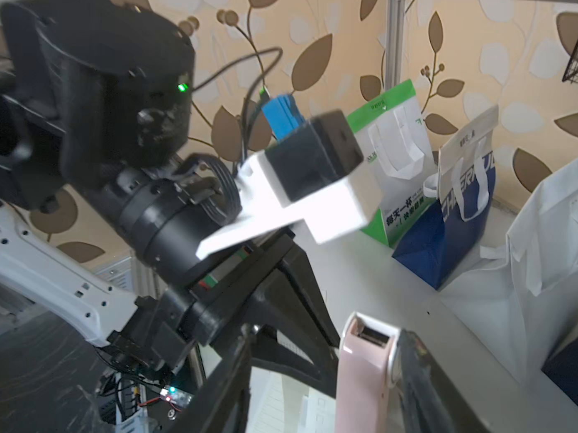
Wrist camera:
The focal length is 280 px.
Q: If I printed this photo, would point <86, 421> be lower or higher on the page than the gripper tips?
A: Lower
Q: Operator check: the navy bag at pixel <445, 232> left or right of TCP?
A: Right
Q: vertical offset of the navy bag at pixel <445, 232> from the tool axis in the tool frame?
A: 6.6 inches down
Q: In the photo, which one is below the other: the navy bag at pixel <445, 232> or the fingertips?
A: The fingertips
